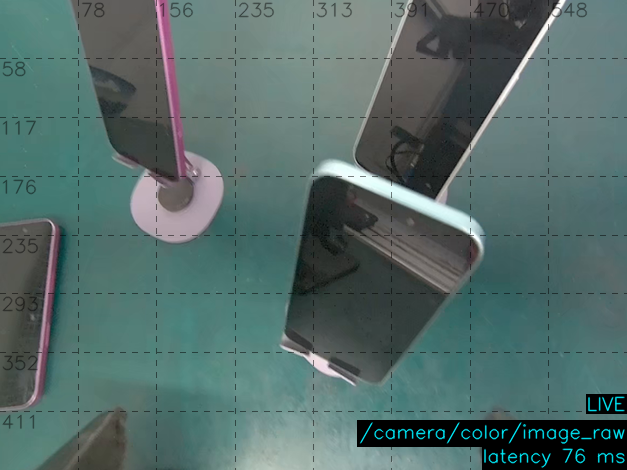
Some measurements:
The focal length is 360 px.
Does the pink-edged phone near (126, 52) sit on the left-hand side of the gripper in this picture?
yes
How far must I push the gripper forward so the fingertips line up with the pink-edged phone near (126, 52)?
17.7 centimetres
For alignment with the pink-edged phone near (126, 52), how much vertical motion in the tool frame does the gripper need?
up by 7.7 centimetres
